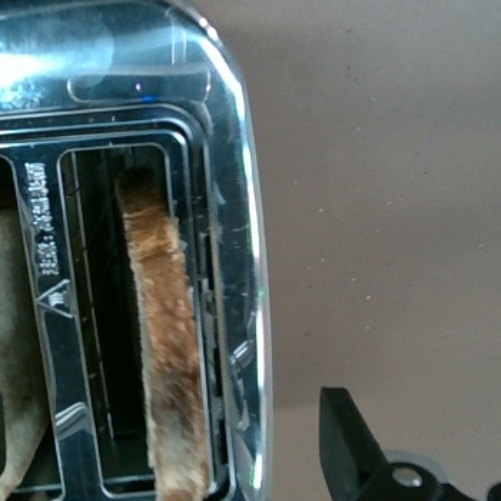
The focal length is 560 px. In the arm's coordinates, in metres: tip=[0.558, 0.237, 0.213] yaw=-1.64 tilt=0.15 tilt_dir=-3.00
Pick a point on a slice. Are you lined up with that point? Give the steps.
Slice: pixel (171, 357)
Spot straight below the gripper: (164, 401)
Offset right in the image ≈ 0.002 m
Offset up in the image ≈ 0.014 m
Image right, in the arm's axes = (cos(yaw), sin(yaw)) = (cos(-1.64), sin(-1.64)) = (-0.069, -0.998)
Image up, in the arm's axes = (-sin(yaw), cos(yaw)) = (0.998, -0.069)
Move = offset right × image right + offset up × image up = 0.002 × (-0.069, -0.998) + 0.014 × (0.998, -0.069) = (0.014, -0.003) m
Target = tip + move = (0.558, 0.237) + (0.014, -0.003) = (0.572, 0.234) m
Length of the move = √(0.014² + (-0.003)²) = 0.014 m
Lined up (within 0.02 m)? 0.014 < 0.02, so yes
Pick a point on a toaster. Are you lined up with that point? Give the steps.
Toaster: pixel (30, 89)
Spot straight below the gripper: (164, 401)
Offset right in the image ≈ -0.041 m
Offset up in the image ≈ 0.091 m
Image right, in the arm's axes = (cos(yaw), sin(yaw)) = (cos(-1.64), sin(-1.64)) = (-0.069, -0.998)
Image up, in the arm's axes = (-sin(yaw), cos(yaw)) = (0.998, -0.069)
Move = offset right × image right + offset up × image up = -0.041 × (-0.069, -0.998) + 0.091 × (0.998, -0.069) = (0.094, 0.035) m
Target = tip + move = (0.558, 0.237) + (0.094, 0.035) = (0.652, 0.272) m
Length of the move = √(0.094² + 0.035²) = 0.100 m
Lined up (within 0.02 m)? 0.100 ≥ 0.02, so no
